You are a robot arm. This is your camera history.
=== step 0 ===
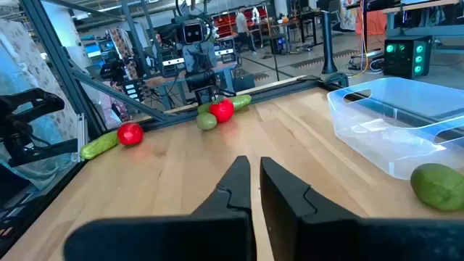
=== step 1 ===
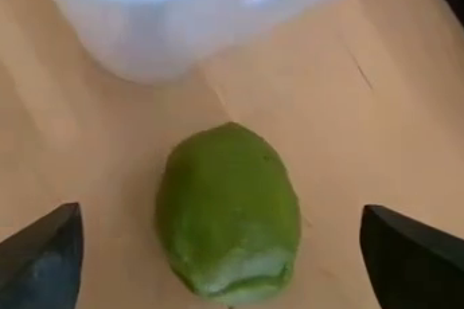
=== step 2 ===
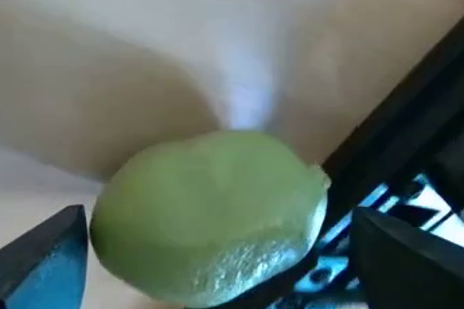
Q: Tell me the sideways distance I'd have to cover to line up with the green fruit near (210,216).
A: left 0.5 cm
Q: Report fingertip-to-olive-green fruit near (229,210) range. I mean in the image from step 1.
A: 1.2 cm
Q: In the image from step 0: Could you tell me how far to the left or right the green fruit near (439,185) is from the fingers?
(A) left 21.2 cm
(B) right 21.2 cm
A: B
